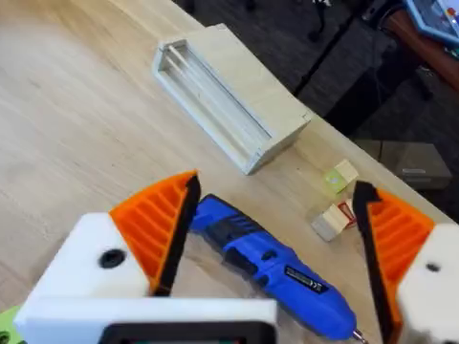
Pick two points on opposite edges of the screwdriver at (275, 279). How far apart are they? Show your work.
Real size ≈ 4.9 cm
Edge pixels: (265, 293), (296, 254)
Size in pixels = sqrt((296 - 265)^2 + (293 - 254)^2) = 50 px
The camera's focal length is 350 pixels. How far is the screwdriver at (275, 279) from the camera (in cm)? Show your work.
Depth = focal length * real size / size in pixels = 350 * 4.9 / 50 = 34.3 cm
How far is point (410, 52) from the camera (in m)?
1.248
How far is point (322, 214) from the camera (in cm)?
41.7
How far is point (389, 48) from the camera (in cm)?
288.6
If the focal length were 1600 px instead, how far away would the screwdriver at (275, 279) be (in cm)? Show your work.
Depth = focal length * real size / size in pixels = 1600 * 4.9 / 50 = 156.8 cm
